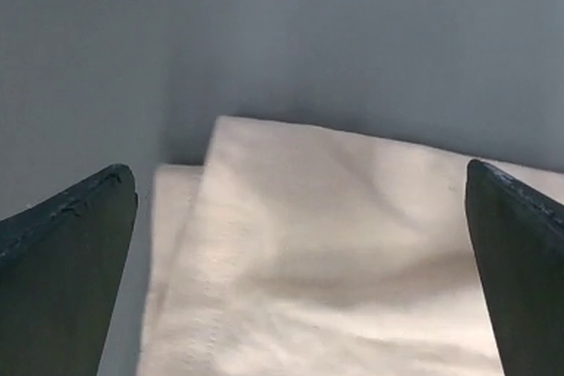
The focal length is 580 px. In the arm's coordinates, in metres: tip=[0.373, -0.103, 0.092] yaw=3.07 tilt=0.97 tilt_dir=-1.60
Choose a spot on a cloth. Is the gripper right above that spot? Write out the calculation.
Cloth: pixel (317, 319)
Spot straight below the gripper: (310, 172)
Offset right in the image ≈ 0.003 m
Offset up in the image ≈ -0.053 m
Image right, in the arm's axes = (cos(yaw), sin(yaw)) = (cos(3.07), sin(3.07)) = (-0.997, 0.072)
Image up, in the arm's axes = (-sin(yaw), cos(yaw)) = (-0.072, -0.997)
Move = offset right · image right + offset up · image up = 0.003 · (-0.997, 0.072) + (-0.053) · (-0.072, -0.997) = (0.001, 0.053) m
Goal = tip + move = (0.373, -0.103) + (0.001, 0.053) = (0.374, -0.050) m
Distance to move = √(0.001² + 0.053²) = 0.053 m
Lined up (within 0.02 m)? 0.053 ≥ 0.02, so no
